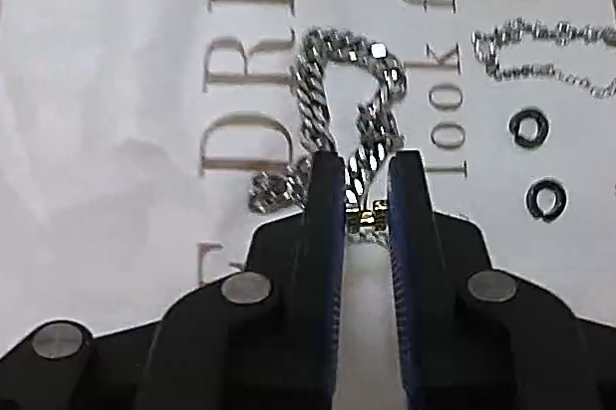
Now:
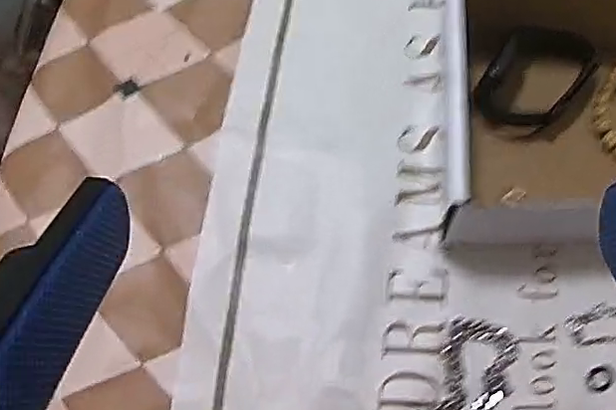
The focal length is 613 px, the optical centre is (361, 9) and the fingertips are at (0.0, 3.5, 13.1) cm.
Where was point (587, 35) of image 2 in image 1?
out of view
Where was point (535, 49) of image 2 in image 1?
out of view
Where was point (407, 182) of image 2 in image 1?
out of view
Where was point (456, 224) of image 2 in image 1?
out of view
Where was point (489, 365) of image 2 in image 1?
[366, 101]
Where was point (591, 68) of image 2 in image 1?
out of view
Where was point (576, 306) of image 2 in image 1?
[484, 20]
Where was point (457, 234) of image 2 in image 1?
out of view
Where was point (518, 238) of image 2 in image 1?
out of view
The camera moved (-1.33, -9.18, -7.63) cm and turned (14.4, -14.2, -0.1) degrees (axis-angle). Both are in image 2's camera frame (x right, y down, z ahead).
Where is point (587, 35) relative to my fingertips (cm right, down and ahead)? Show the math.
In image 1: out of view, so can't triangulate
Depth ≈ 33.1 cm
Right of the camera ≈ 12.8 cm
Down from the camera ≈ 1.5 cm
Offset = (right, down, depth) − fingertips = (12.8, 1.5, 33.1) − (0.0, 3.5, 13.1) = (12.8, -2.0, 20.0) cm
Between the fingers? no
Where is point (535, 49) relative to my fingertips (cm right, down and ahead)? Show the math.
In image 1: out of view, so can't triangulate
Depth ≈ 34.0 cm
Right of the camera ≈ 10.0 cm
Down from the camera ≈ 2.3 cm
Offset = (right, down, depth) − fingertips = (10.0, 2.3, 34.0) − (0.0, 3.5, 13.1) = (10.0, -1.2, 20.9) cm
Between the fingers? no
